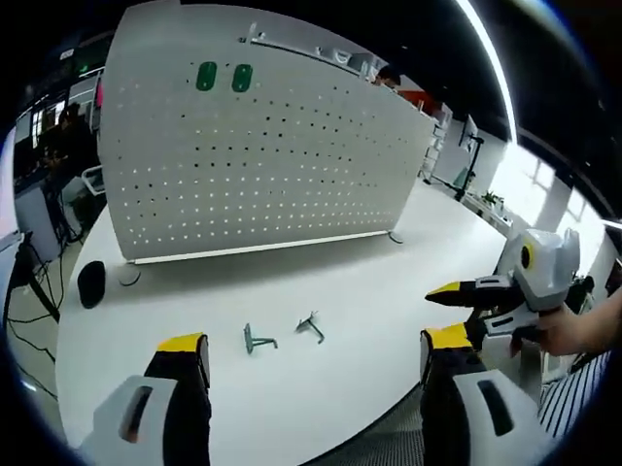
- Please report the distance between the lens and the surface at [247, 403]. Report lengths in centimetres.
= 17.8
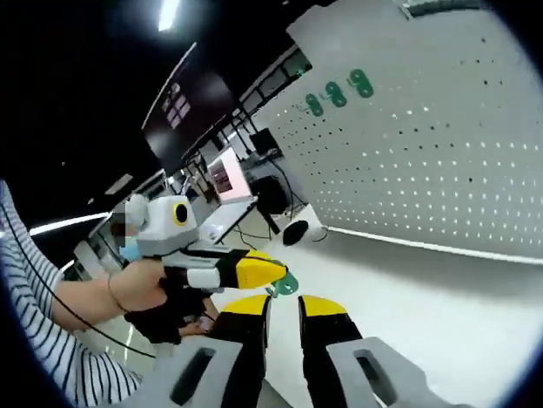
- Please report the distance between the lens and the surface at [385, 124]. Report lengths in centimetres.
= 21.2
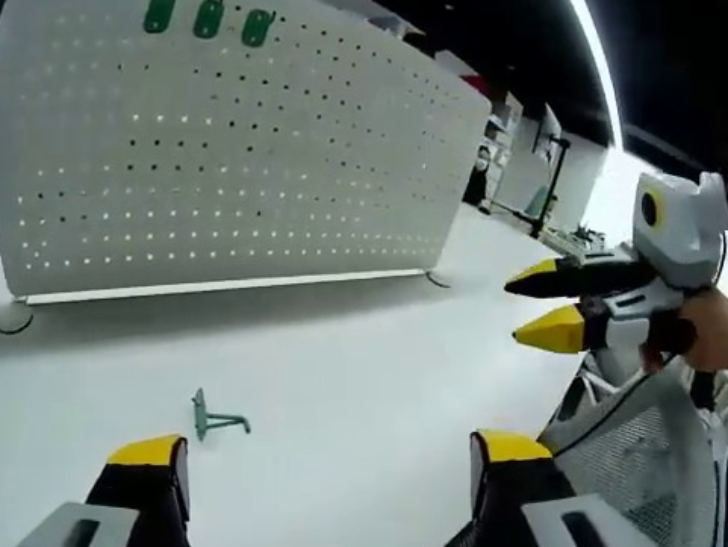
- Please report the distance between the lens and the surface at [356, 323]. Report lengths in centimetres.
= 41.0
